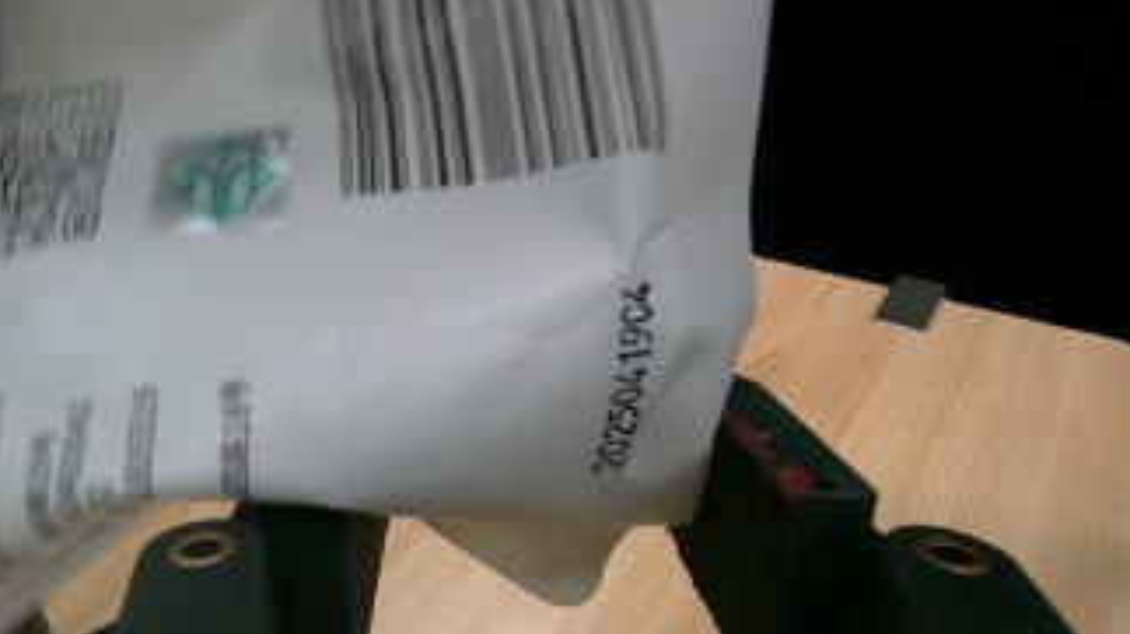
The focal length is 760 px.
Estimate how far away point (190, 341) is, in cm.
6.1
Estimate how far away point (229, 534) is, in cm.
6.4
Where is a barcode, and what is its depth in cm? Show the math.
Pixel: (495, 54)
Edges: (338, 80), (655, 49)
Size in pixels = √((655 - 338)² + (80 - 49)²) = 319 px
Real size ≈ 2.5 cm
Distance from the camera = focal length · real size / size in pixels = 760 · 2.5 / 319 = 6.0 cm
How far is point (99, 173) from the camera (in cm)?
6.3
